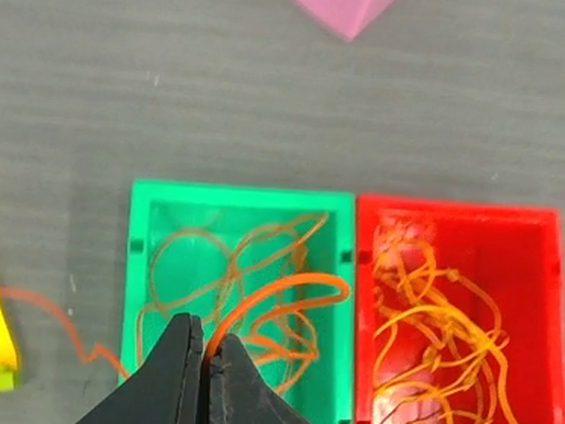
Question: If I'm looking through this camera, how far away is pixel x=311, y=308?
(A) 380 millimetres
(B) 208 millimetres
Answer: A

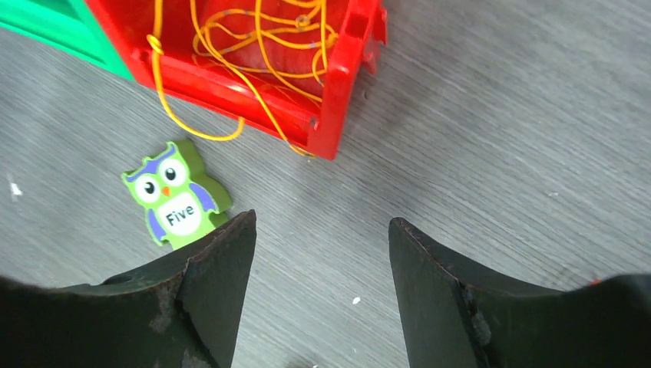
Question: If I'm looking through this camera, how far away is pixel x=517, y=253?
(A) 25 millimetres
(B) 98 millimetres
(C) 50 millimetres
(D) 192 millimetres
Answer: D

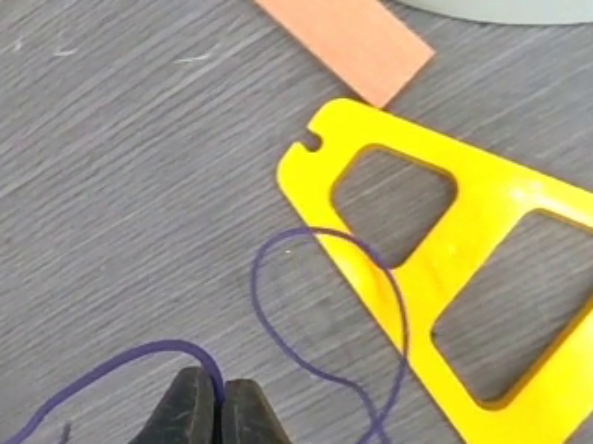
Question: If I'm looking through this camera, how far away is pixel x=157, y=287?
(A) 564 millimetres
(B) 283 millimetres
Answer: B

